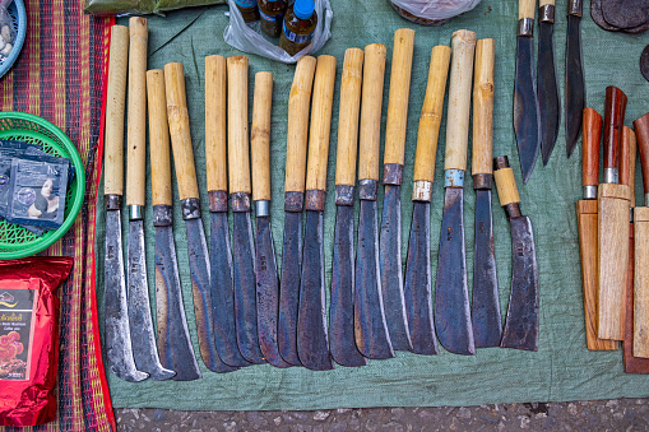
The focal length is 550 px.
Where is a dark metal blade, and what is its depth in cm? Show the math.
Pixel: (117, 306)
Edges: (110, 210), (125, 380)
Span in pixels = √((125 − 110)² + (380 − 210)²) = 171 px
Actual span ≈ 23.9 cm
Depth = focal length × actual span ÷ span in pixels = 550 × 23.9 ÷ 171 = 76.9 cm
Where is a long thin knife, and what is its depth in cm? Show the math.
Pixel: (114, 217)
Edges: (114, 26), (121, 377)
Span in pixels = √((121 − 114)² + (377 − 26)²) = 351 px
Actual span ≈ 49.9 cm
Depth = focal length × actual span ÷ span in pixels = 550 × 49.9 ÷ 351 = 78.2 cm
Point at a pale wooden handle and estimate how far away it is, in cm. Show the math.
Pixel: (116, 111)
Edges: (112, 193), (119, 26)
Span in pixels = √((119 − 112)² + (193 − 26)²) = 167 px
Actual span ≈ 24.1 cm
Depth = focal length × actual span ÷ span in pixels = 550 × 24.1 ÷ 167 = 79.4 cm
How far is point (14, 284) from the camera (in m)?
0.781
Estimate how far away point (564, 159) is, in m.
0.817
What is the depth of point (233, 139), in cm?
77.9
